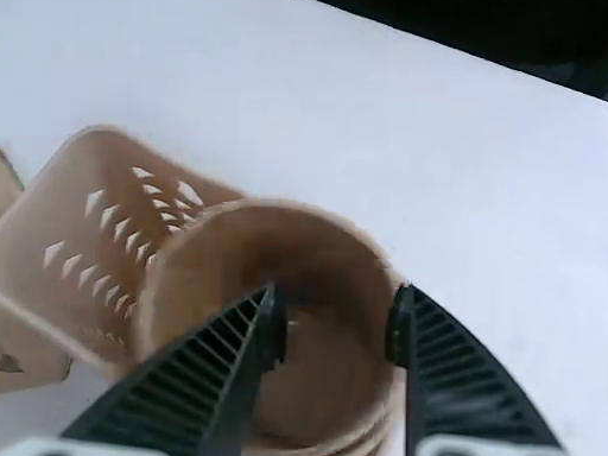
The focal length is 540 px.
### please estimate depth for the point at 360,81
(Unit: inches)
15.5 inches

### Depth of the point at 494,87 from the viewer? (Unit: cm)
39.1 centimetres

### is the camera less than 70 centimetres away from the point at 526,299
yep

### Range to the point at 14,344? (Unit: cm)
28.3 centimetres

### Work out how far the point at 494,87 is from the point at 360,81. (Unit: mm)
97 millimetres

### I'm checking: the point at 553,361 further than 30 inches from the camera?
nope

